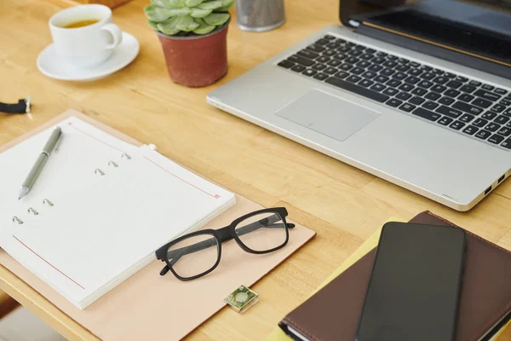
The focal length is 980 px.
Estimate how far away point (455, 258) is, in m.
0.977
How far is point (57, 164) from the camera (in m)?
1.219
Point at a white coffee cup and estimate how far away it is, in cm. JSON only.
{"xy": [85, 37], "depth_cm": 136.8}
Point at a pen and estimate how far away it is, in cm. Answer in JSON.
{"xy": [40, 163], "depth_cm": 121.1}
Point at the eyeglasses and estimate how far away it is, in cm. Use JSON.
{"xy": [210, 241], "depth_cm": 108.5}
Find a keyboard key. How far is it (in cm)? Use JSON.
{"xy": [357, 89], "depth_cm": 128.2}
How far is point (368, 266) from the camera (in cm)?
99.7
